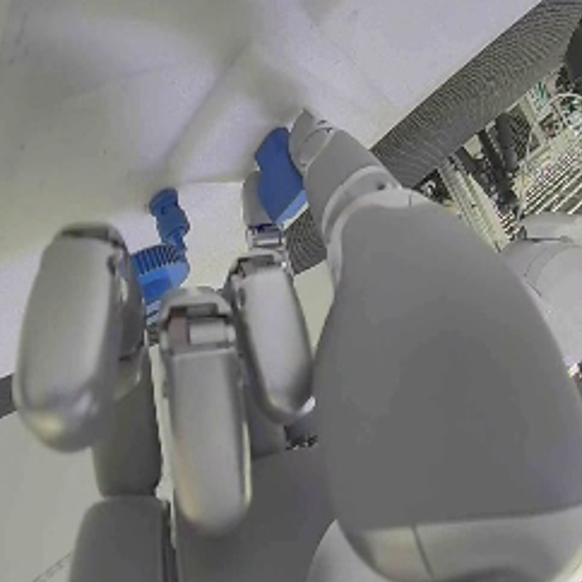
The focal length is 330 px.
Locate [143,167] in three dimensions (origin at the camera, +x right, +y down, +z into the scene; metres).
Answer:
(-0.056, -0.035, 0.112)

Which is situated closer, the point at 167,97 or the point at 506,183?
the point at 167,97

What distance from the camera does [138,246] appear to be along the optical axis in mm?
160

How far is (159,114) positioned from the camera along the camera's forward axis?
0.095 m

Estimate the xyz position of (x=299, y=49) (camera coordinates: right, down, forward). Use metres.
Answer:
(0.001, -0.067, 0.100)

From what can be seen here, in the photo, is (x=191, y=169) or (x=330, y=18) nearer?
(x=330, y=18)

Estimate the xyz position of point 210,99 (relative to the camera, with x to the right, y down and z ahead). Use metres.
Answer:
(-0.029, -0.051, 0.101)

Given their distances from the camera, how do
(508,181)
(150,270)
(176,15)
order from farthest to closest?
1. (508,181)
2. (150,270)
3. (176,15)

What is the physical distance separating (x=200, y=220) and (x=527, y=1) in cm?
23.3

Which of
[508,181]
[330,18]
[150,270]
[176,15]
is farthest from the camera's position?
[508,181]

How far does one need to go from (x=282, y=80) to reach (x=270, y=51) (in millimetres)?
16

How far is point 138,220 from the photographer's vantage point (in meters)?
0.140

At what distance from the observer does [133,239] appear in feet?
0.493

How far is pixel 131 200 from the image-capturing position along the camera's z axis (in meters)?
0.125

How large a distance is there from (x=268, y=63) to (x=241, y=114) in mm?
21

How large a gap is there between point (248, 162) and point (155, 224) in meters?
0.053

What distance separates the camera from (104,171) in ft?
0.330

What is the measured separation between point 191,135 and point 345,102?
7.7 centimetres

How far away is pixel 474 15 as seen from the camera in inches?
4.94

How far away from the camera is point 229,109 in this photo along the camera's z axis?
0.110 meters

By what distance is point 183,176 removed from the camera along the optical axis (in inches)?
5.25

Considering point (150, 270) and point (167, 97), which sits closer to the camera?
point (167, 97)

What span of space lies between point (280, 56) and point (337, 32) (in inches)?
0.83
